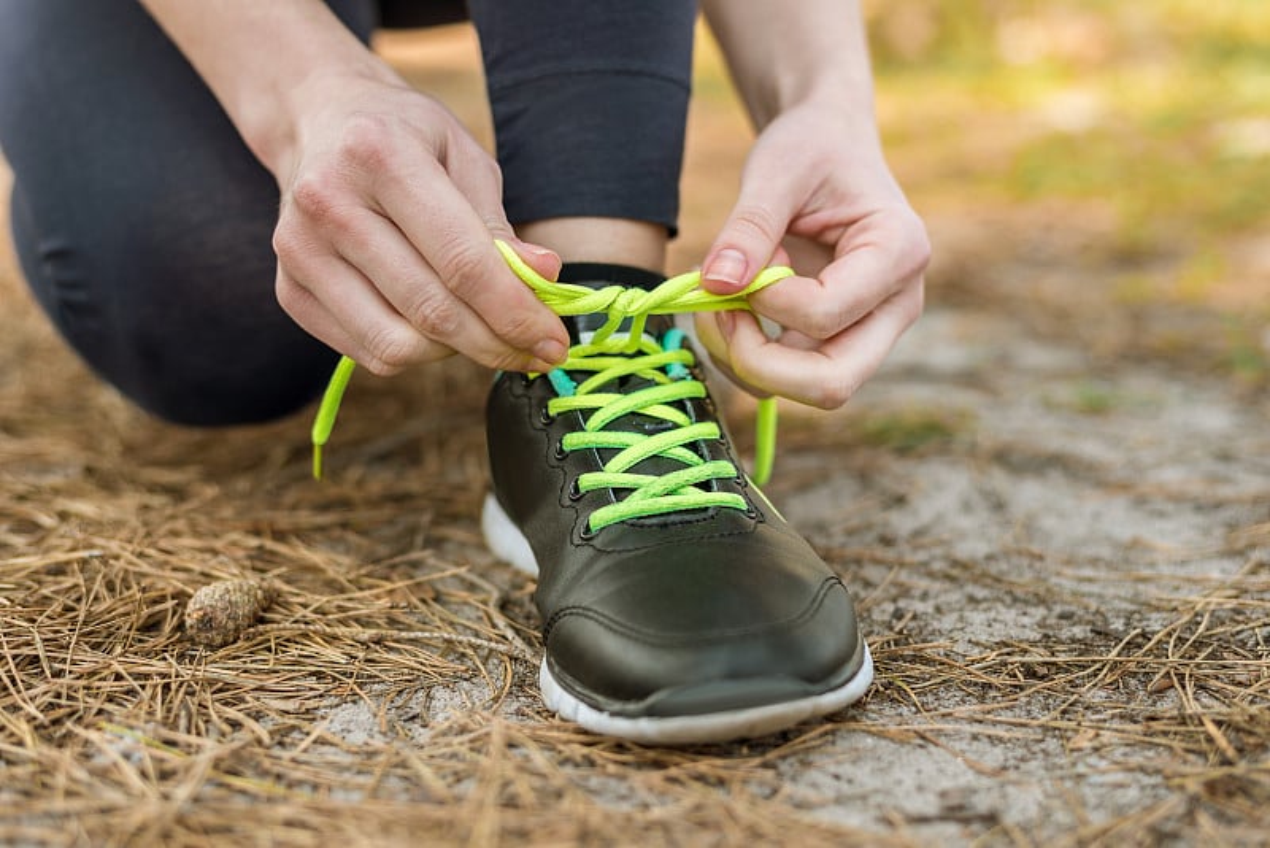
Confirm or deny: the black sneaker @ <659, 547> is wider than 4 cm.
(a) No (b) Yes
b
Where along the depth axis is the black sneaker @ <659, 547>, counting from the camera?
(a) 109.5 cm (b) 53.8 cm (c) 222.7 cm (d) 452.9 cm
b
What's the camera's distance to the white rubber sole @ <665, 726>?
(a) 49.8 cm (b) 89.8 cm
a
